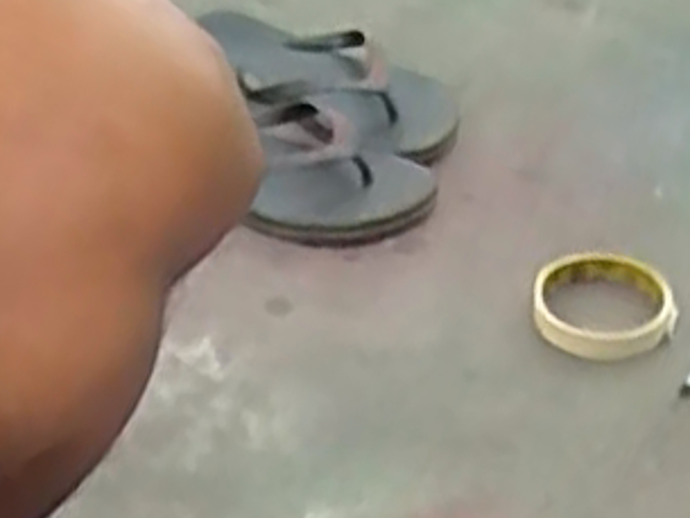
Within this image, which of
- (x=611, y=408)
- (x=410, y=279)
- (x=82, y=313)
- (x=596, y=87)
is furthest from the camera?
(x=596, y=87)

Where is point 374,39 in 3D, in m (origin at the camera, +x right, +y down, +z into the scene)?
(0.023, -0.175, 1.172)

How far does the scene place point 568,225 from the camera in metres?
0.995

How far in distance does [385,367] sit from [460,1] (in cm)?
42.6

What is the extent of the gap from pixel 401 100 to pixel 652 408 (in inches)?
13.69

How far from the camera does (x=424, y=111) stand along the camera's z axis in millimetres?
1094

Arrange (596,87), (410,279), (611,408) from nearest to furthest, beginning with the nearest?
1. (611,408)
2. (410,279)
3. (596,87)

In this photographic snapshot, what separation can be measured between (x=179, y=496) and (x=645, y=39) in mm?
551

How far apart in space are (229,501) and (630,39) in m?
0.529

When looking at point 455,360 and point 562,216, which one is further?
point 562,216

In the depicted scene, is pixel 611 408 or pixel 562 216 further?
pixel 562 216

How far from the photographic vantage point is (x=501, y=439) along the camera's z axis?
856 mm

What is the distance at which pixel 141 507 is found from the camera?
832 mm

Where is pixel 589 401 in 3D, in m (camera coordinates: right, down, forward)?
(0.144, 0.084, 0.873)

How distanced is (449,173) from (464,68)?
0.129m

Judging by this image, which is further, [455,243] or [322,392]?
[455,243]

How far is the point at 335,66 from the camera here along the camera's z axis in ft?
3.789

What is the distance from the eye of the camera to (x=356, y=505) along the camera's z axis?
82.0cm

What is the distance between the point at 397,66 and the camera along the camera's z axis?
1.145m

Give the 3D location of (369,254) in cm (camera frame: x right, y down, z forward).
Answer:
(1.7, -0.3, 98.1)

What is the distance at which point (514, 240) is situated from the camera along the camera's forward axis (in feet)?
3.225

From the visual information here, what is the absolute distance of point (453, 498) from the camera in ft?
2.704

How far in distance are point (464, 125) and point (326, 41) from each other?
0.167 m
